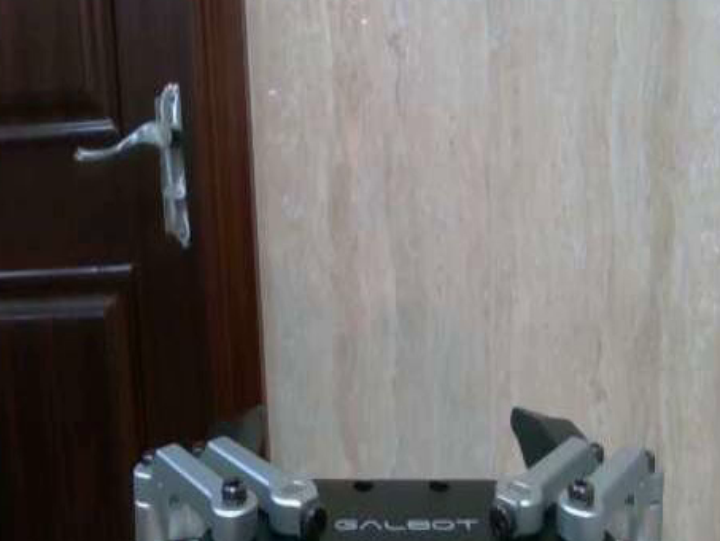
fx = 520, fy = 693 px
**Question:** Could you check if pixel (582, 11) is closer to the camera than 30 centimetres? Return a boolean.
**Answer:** False

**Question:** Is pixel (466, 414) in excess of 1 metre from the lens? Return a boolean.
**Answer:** False

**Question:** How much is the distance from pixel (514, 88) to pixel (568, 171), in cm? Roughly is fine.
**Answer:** The distance separating pixel (514, 88) and pixel (568, 171) is roughly 8 centimetres.

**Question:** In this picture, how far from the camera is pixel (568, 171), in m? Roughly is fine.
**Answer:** Measured from the camera, pixel (568, 171) is 0.52 metres away.

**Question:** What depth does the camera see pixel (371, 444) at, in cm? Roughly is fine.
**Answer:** The z-distance from the camera to pixel (371, 444) is 56 centimetres.

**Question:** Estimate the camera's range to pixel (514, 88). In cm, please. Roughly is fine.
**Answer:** Pixel (514, 88) has a depth from the camera of 51 centimetres.

